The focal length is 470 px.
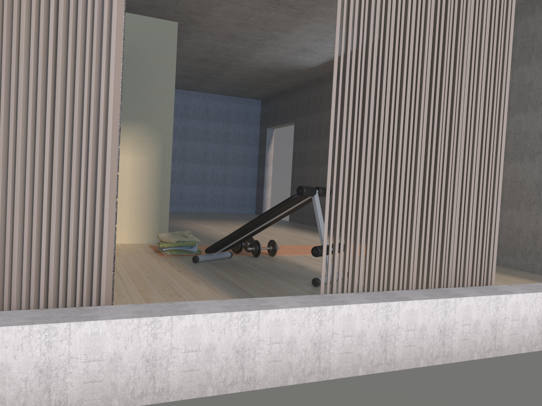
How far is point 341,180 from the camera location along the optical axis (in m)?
2.15

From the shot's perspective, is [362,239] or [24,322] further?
[362,239]

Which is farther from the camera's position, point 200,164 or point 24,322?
point 200,164

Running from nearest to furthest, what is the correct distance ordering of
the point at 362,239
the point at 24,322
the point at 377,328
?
1. the point at 24,322
2. the point at 377,328
3. the point at 362,239

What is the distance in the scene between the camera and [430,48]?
91.2 inches

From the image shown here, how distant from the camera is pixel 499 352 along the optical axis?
234 cm

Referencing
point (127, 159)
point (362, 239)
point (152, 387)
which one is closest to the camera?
point (152, 387)

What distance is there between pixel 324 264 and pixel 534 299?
1172 mm

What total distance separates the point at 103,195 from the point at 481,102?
6.39 ft

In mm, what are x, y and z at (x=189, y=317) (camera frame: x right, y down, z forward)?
(-292, 412, 1687)

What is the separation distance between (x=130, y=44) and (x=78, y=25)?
370cm

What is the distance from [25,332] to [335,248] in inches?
50.7

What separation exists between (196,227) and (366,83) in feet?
18.5

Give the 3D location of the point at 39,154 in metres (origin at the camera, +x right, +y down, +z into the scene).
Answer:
(-0.81, -0.17, 1.65)

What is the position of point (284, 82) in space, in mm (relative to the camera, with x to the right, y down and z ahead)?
(265, -2377, 9226)

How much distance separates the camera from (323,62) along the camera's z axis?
762cm

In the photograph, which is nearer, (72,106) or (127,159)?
(72,106)

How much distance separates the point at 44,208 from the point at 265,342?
3.13ft

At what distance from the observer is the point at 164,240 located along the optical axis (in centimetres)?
458

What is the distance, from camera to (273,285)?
3.48 metres

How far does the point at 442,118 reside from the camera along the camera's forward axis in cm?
237

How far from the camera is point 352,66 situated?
7.04 ft

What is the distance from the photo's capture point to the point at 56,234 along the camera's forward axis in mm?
1694
